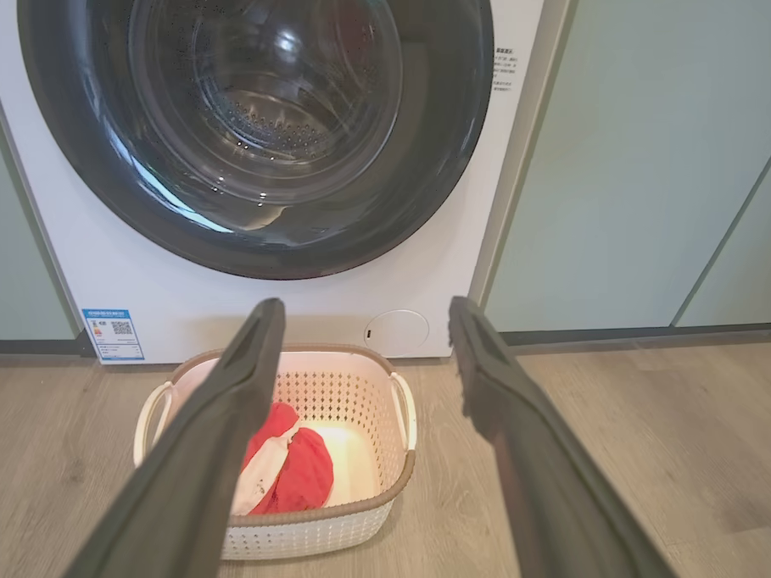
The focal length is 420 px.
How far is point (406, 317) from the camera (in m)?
0.696
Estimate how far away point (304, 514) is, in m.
0.399
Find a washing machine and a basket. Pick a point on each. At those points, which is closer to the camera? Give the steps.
Washing machine: pixel (259, 110), depth ≈ 50.8 cm
Basket: pixel (345, 392), depth ≈ 62.0 cm
Comparison: 50.8 < 62.0
Closer to the camera: washing machine
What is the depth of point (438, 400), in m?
0.715
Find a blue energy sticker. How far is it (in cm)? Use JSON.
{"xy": [112, 329], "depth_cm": 64.0}
